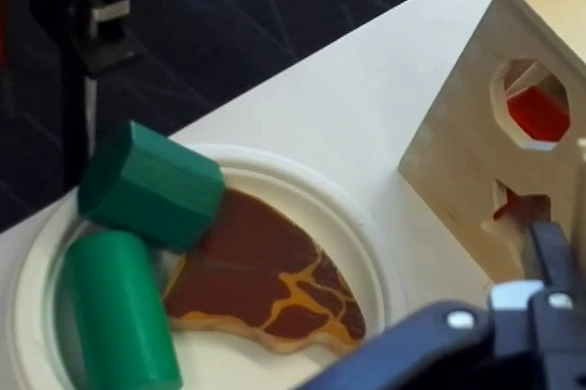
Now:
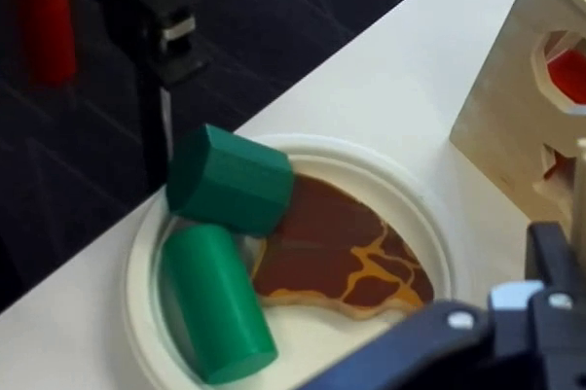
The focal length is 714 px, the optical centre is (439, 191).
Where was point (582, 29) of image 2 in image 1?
[546, 59]
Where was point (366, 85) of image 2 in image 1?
[315, 104]
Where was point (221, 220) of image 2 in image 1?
[136, 228]
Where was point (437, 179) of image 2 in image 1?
[380, 208]
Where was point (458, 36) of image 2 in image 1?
[417, 66]
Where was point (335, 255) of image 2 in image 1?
[260, 279]
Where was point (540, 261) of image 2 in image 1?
on the gripper
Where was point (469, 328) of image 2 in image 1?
on the gripper
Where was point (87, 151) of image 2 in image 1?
[19, 163]
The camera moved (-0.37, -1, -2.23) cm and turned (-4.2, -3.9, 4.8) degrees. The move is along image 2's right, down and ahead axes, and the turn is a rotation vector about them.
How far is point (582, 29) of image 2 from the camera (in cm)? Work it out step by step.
Match in image 1: (546, 59)
Lens distortion: small
With the camera's turn undone = (546, 59) rotated by (4.2, 3.9, -4.8) degrees = (584, -9)
Parallax in y = -9 - 29 = -38 px
Pixels from centre = -9 - 191 = -200 px
Depth = (focal length * move down - pixels from centre * move ahead) / parallax = (714 * (-1) - (-200) * (-2.23)) / (-38) = (-714 - 446) / (-38) = -1160 / (-38) = 30.5 cm
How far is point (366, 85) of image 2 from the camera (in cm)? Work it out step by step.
Match in image 1: (315, 104)
Lens distortion: small
With the camera's turn undone = (315, 104) rotated by (4.2, 3.9, -4.8) degrees = (354, 60)
Parallax in y = 60 - 85 = -25 px
Pixels from centre = 60 - 191 = -131 px
Depth = (focal length * move down - pixels from centre * move ahead) / parallax = (714 * (-1) - (-131) * (-2.23)) / (-25) = (-714 - 292.13) / (-25) = -1006.13 / (-25) = 40.2 cm
